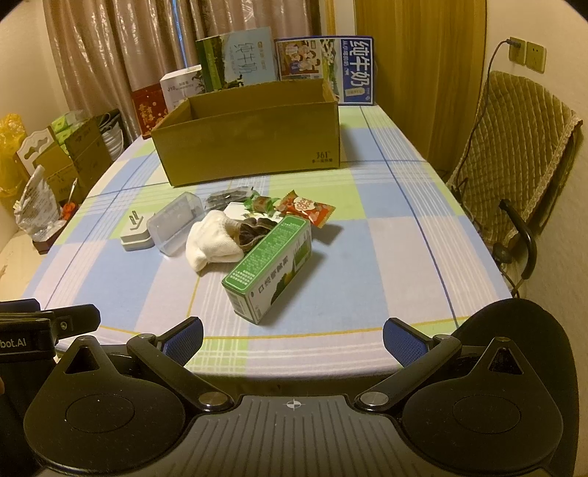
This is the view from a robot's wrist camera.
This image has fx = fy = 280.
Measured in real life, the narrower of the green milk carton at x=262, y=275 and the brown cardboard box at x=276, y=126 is the green milk carton.
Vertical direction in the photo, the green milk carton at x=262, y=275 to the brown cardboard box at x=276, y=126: up.
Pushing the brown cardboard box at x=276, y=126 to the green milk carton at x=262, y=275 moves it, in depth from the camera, closer
